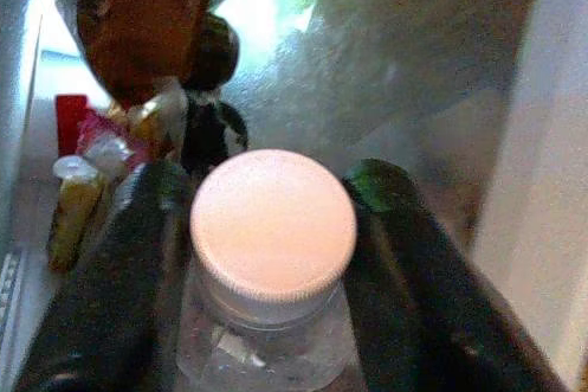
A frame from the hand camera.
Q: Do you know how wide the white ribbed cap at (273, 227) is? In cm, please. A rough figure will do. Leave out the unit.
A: 3
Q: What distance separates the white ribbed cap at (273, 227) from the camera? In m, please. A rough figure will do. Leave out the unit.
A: 0.08
